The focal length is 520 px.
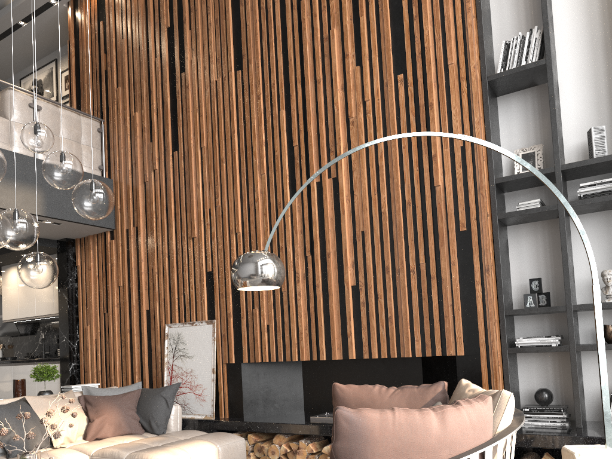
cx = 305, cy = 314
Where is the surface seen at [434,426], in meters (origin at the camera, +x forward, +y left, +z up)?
(2.14, -0.52, -0.46)

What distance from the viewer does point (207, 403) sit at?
527cm

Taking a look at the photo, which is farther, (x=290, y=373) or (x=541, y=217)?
(x=290, y=373)

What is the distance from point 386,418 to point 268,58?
420 cm

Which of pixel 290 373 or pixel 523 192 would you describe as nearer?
pixel 523 192

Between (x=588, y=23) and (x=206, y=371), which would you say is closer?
(x=588, y=23)

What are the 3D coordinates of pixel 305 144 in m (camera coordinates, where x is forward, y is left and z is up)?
(4.81, 0.00, 1.57)

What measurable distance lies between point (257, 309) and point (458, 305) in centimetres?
194

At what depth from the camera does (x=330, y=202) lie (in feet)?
15.3

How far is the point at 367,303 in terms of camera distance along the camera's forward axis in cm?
445

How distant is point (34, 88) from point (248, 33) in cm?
469

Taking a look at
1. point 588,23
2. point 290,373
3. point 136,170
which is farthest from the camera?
point 136,170

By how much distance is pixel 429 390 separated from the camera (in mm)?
3174

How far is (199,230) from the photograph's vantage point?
5.48 metres

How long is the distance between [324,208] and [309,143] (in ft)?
2.10

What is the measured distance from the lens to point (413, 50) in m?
4.27

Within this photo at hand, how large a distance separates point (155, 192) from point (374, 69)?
9.16ft

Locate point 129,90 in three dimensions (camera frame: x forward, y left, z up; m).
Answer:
(6.18, 2.09, 2.65)

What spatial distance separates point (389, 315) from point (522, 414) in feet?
6.03

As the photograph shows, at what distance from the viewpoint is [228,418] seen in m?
5.19

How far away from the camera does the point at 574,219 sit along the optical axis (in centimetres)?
285

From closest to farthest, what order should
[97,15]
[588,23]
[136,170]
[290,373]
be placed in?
1. [588,23]
2. [290,373]
3. [136,170]
4. [97,15]

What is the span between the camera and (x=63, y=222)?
581 cm
